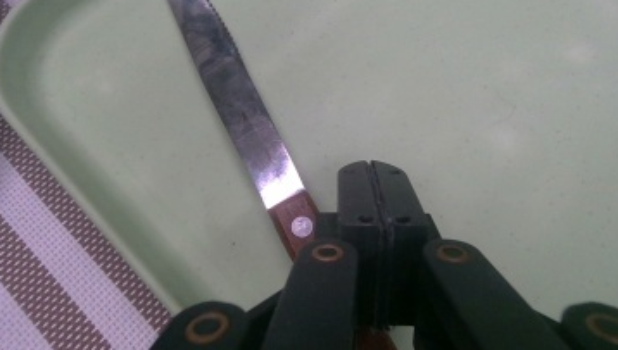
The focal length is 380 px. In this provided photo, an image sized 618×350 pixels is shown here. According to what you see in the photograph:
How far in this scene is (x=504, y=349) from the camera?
0.159 ft

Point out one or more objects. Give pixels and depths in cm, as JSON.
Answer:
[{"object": "blade", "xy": [227, 87], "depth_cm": 12.9}]

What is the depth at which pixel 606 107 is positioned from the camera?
0.12m

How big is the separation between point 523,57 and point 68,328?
0.17 metres

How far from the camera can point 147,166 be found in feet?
0.40

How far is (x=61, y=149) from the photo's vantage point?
4.72 inches

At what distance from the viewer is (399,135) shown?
0.400 ft

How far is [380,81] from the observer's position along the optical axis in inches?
5.03

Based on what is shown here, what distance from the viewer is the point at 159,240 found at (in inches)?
4.44

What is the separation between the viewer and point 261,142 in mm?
122

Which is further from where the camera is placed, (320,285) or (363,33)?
(363,33)

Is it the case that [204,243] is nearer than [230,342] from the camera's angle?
No

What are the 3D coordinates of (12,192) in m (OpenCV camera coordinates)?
(-0.095, 0.006, 0.125)

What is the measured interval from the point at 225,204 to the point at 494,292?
8.2 centimetres

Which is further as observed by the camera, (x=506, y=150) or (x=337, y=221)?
(x=506, y=150)

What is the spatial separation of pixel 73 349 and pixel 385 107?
11.9 centimetres

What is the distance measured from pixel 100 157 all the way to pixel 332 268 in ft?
0.31

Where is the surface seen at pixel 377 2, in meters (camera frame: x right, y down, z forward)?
(0.025, -0.064, 0.137)
